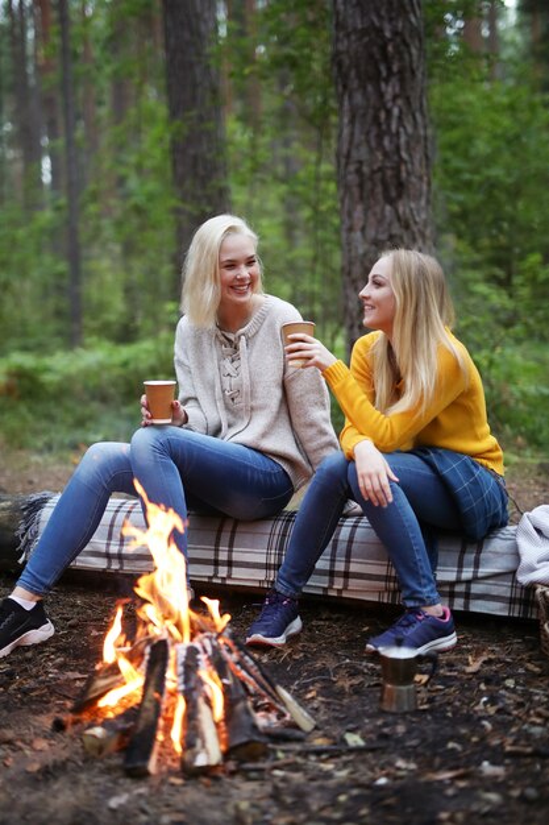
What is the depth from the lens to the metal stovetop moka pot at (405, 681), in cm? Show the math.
Edges: (408, 658), (408, 712)
Real span across the view ~ 17.6 cm
Span in the image = 712 - 658 = 54 px
Focal length ~ 840 px
Depth = focal length * real span / span in the image = 840 * 17.6 / 54 = 273.8 cm
